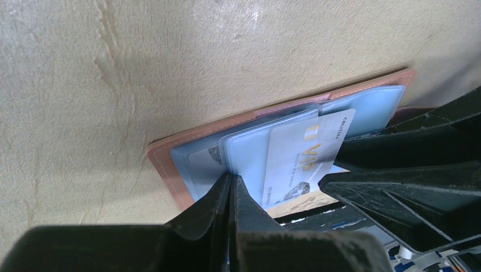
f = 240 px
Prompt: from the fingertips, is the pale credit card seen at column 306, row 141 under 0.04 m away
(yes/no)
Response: No

